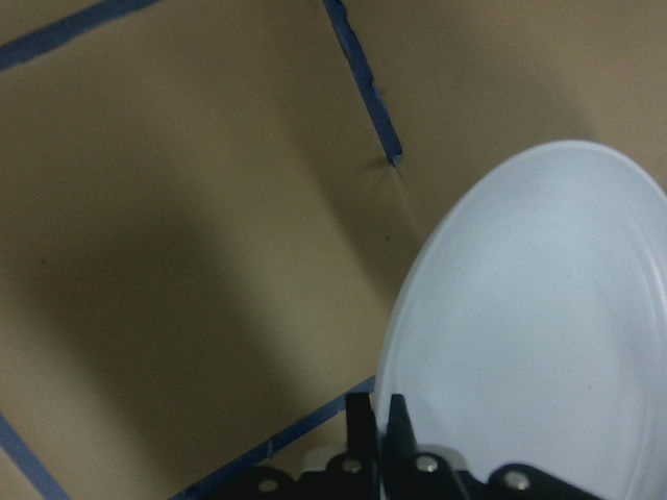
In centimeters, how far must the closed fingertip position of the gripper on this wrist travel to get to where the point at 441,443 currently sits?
4.0

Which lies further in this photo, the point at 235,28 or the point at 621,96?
the point at 621,96

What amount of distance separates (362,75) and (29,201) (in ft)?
0.56

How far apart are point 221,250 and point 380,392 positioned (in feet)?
0.43

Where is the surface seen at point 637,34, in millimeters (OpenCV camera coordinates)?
(181, -130, 289)

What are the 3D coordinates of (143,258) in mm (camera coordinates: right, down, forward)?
(-96, 3, 241)

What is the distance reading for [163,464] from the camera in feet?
0.87

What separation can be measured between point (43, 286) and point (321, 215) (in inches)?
5.54

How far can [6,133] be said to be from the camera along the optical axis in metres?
0.21

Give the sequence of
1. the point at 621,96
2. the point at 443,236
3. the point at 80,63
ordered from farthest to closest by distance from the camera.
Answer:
1. the point at 621,96
2. the point at 80,63
3. the point at 443,236

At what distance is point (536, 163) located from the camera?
0.605 feet

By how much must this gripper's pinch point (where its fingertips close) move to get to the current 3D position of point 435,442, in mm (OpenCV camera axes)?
(25, 15, 23)

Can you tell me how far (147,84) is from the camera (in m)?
0.23

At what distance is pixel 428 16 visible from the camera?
0.25m

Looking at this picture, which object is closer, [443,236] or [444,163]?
[443,236]

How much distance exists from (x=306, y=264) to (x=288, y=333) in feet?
0.13

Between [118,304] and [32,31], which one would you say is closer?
[32,31]

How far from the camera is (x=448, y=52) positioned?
26.1 centimetres

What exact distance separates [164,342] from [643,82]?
1.052ft

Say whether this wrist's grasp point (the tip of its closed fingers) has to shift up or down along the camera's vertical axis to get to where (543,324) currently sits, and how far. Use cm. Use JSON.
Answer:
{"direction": "up", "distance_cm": 2.7}

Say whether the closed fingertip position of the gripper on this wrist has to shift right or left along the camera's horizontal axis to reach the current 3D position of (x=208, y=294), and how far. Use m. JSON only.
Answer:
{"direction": "left", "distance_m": 0.079}

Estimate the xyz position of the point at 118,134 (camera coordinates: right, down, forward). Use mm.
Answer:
(-102, -55, 227)

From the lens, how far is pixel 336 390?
284 mm

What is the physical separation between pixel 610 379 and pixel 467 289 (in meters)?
0.09

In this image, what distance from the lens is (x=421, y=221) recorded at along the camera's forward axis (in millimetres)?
276

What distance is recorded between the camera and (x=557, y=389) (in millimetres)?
207

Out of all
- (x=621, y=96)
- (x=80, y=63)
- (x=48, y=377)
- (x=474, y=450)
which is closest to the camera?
(x=474, y=450)
